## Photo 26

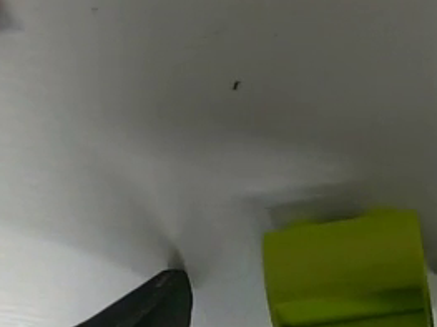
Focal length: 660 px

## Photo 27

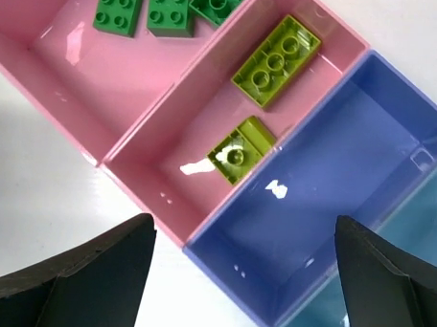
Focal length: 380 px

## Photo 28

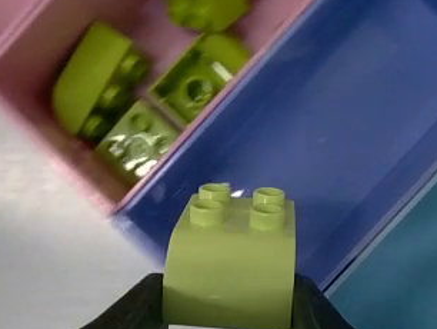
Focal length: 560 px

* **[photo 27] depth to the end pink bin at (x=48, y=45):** 13.1 in
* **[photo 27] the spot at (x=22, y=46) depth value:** 12.8 in
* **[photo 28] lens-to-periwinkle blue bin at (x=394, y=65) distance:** 10.5 in
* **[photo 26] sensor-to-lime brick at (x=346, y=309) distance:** 4.9 in
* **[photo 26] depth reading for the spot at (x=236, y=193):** 5.1 in
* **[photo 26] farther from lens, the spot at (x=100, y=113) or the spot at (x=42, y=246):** the spot at (x=42, y=246)
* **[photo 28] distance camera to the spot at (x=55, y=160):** 8.0 in
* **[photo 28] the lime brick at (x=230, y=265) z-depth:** 5.3 in
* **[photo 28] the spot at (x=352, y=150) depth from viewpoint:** 10.5 in
